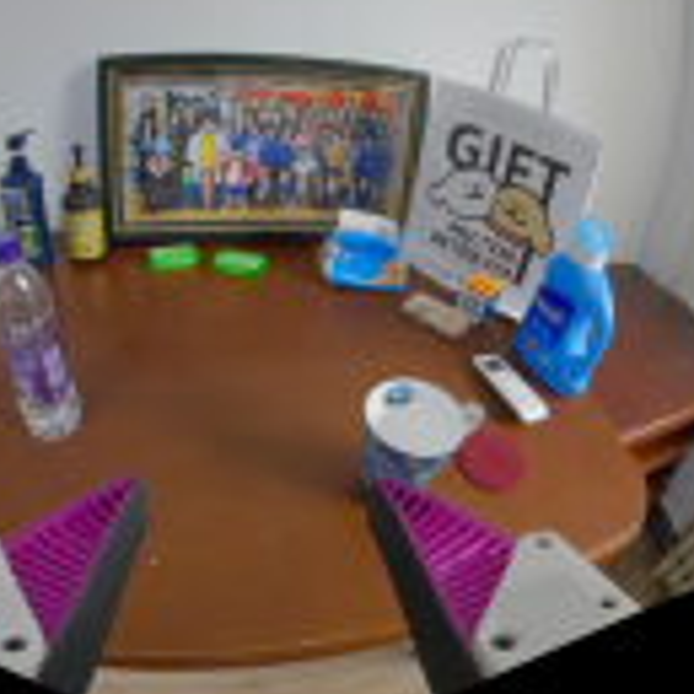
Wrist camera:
Operator: Estimate the camera's range to the spot at pixel (255, 443). [mm] Roughly is fine. Use a full sentence.
Robot: Seen from the camera, the spot at pixel (255, 443) lies at a depth of 491 mm.
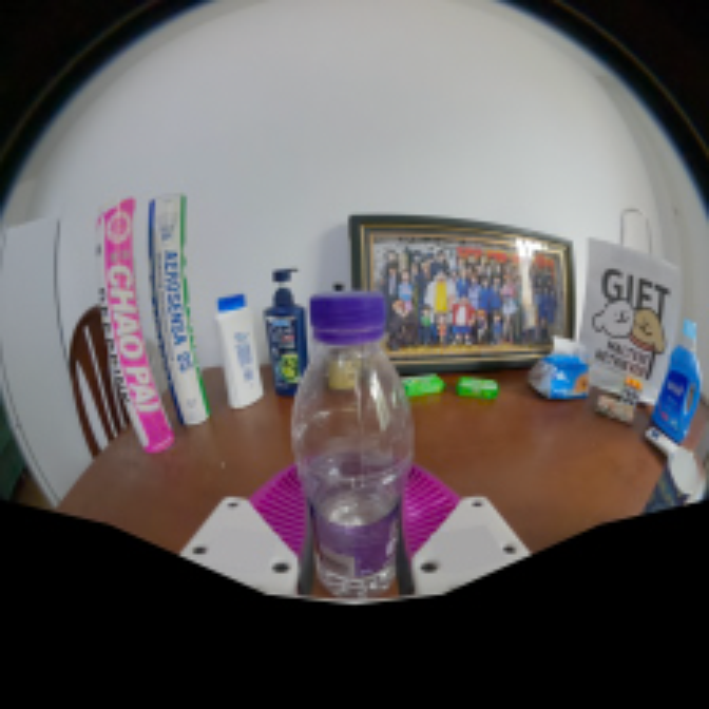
Operator: Estimate the camera's range to the spot at pixel (280, 128). [mm] Roughly is fine. Use a full sentence.
Robot: Seen from the camera, the spot at pixel (280, 128) lies at a depth of 488 mm.
